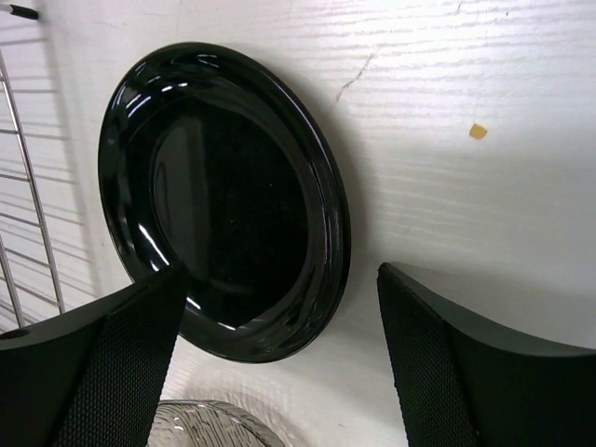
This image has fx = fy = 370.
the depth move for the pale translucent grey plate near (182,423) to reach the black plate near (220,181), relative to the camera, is closer
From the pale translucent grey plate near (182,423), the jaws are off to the right as seen in the photo.
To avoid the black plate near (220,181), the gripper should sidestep right.
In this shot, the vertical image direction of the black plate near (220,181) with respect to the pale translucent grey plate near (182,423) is up.
